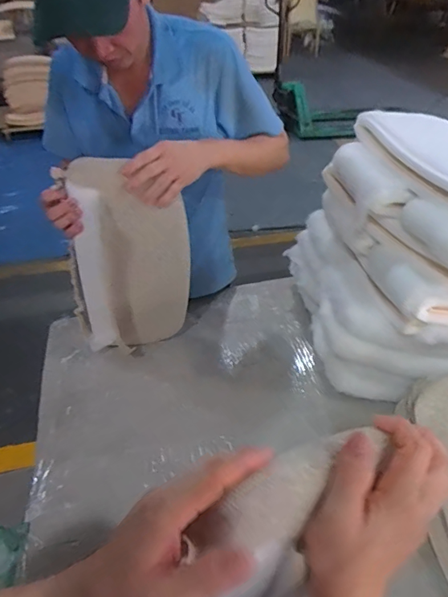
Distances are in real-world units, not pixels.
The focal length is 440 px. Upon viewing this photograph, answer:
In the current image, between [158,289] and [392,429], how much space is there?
2.137 ft

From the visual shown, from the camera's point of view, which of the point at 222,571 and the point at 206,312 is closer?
the point at 222,571

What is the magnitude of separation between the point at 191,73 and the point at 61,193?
34.8cm

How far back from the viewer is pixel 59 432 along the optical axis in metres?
0.86

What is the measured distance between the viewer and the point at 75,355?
102.1 centimetres

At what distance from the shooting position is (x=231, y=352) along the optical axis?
1.04 m

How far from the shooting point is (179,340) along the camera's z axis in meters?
1.08

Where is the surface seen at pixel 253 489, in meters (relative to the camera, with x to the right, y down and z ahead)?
(0.022, 0.140, 0.326)

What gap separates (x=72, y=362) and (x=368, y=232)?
2.268 ft

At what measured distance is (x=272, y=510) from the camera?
32.6cm

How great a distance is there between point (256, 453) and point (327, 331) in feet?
1.97

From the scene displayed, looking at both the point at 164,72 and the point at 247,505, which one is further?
the point at 164,72

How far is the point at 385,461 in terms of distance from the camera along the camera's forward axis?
0.35 meters

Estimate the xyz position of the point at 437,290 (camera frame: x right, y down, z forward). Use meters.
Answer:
(0.326, -0.012, 0.679)

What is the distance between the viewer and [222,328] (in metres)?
1.11

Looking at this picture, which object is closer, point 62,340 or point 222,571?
point 222,571

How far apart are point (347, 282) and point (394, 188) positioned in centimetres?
18.8

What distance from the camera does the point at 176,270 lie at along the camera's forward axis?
92.9 cm

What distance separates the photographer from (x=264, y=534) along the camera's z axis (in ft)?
1.06

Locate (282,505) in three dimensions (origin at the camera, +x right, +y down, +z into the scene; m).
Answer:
(0.043, 0.152, 0.326)

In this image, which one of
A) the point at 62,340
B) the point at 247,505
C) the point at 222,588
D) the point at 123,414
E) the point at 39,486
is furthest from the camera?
the point at 62,340

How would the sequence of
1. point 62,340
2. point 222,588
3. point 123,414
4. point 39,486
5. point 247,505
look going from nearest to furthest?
point 222,588, point 247,505, point 39,486, point 123,414, point 62,340

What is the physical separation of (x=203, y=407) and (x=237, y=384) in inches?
3.60
